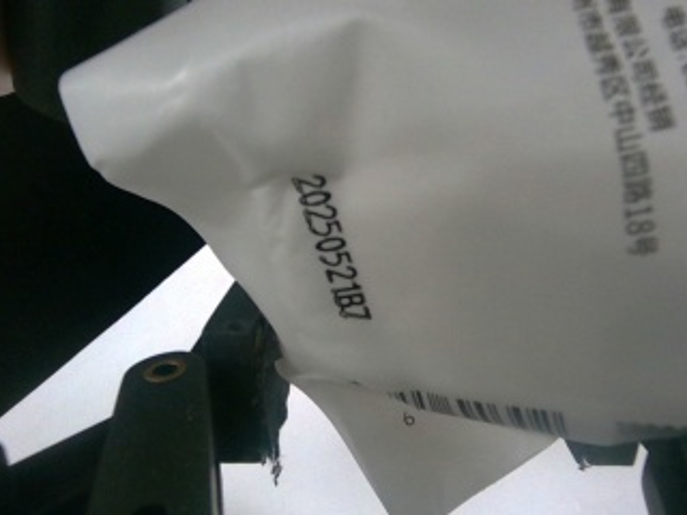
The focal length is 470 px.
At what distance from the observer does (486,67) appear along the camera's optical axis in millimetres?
50

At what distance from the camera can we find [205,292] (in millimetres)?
403

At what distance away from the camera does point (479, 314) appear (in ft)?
0.197

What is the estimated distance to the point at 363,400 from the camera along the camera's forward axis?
0.080m

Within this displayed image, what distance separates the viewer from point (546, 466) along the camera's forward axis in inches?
6.77

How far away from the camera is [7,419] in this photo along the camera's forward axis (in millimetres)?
356

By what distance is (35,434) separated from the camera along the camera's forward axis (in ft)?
1.068

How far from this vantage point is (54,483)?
6.1 cm

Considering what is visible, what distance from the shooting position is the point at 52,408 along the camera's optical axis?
0.344m

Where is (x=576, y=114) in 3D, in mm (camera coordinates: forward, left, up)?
(47, -24, 15)

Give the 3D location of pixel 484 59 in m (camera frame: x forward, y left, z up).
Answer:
(0.050, -0.015, 0.022)

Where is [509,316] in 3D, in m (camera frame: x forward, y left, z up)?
(0.059, -0.021, -0.008)
